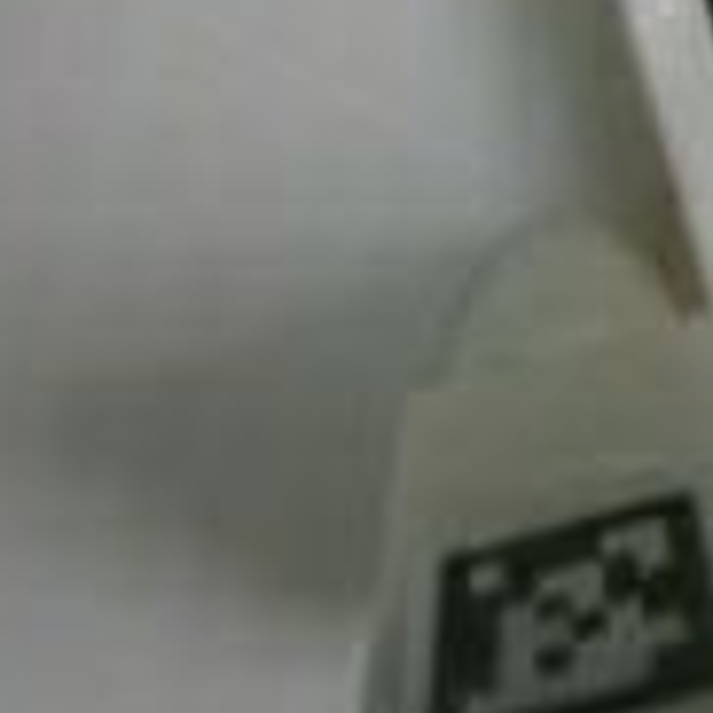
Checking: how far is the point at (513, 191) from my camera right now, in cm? 12.3 centimeters.
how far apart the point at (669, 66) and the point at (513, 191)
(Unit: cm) 2.2 centimeters.
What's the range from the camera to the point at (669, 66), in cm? 10.5 centimeters.
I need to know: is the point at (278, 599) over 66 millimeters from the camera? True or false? True.
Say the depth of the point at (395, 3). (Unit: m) 0.122 meters.
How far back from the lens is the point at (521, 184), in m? 0.123 meters.
